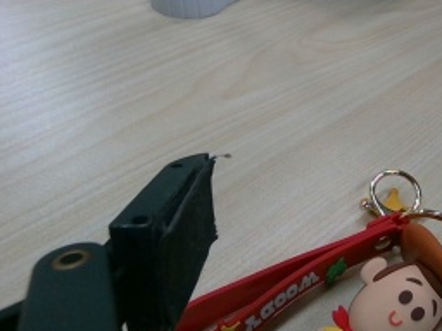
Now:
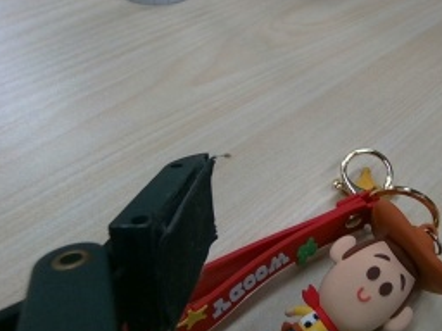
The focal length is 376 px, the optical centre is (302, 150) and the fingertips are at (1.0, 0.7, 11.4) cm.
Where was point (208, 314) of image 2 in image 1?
out of view
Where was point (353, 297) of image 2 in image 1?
[384, 320]
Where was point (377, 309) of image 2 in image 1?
out of view
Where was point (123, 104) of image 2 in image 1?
[155, 115]
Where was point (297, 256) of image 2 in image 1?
[327, 275]
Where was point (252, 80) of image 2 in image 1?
[281, 95]
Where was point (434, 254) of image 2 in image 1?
out of view
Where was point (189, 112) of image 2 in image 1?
[218, 126]
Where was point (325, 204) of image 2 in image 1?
[354, 223]
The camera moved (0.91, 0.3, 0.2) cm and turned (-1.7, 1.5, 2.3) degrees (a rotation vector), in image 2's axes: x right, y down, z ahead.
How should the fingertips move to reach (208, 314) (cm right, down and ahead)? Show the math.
Same point in image 1: out of view, so can't triangulate
Depth ~ 12.0 cm
Right of the camera = (x - centre x) * depth / focal length = (208 - 302) * 12.0 / 376 = -3.0 cm
Down from the camera = (y - centre y) * depth / focal length = (314 - 150) * 12.0 / 376 = 5.2 cm
Offset = (right, down, depth) - fingertips = (-3.0, 5.2, 12.0) - (1.0, 0.7, 11.4) = (-4.0, 4.5, 0.6) cm
Is that point where the fingertips would close? no
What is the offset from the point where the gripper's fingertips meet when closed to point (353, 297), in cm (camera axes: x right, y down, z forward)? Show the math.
Same point in image 1: (384, 320)
Lens distortion: small
With the camera's turn undone = (384, 320) rotated by (1.7, -1.5, -2.3) degrees = (379, 303)
Disparity in x = 379 - 353 = 26 px
Pixels from centre = 379 - 302 = 77 px
Depth = (focal length * move right - pixels from centre * move ahead) / disparity = (376 * 0.91 - 77 * 0.2) / 26 = (342.16 - 15.4) / 26 = 326.76 / 26 = 12.6 cm
Right of the camera = (x - centre x) * depth / focal length = (353 - 302) * 12.6 / 376 = 1.7 cm
Down from the camera = (y - centre y) * depth / focal length = (297 - 150) * 12.6 / 376 = 4.9 cm
Offset = (right, down, depth) - fingertips = (1.7, 4.9, 12.6) - (1.0, 0.7, 11.4) = (0.7, 4.2, 1.2) cm
Is that point where the fingertips would close? no
